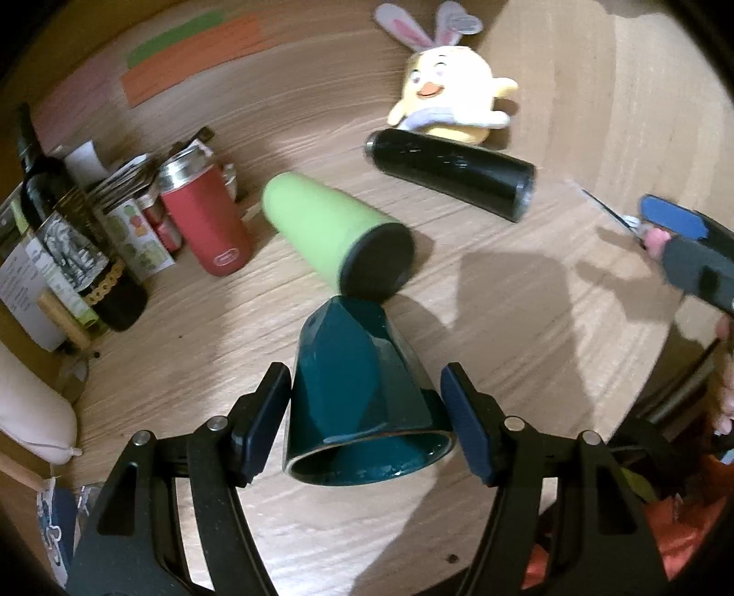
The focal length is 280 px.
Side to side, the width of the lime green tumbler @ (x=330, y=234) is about 63 mm.
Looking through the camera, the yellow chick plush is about 300 mm away.
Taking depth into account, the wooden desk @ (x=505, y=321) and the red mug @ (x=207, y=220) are 259 mm apart.
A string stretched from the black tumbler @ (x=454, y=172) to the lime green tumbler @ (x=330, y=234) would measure 159 mm.
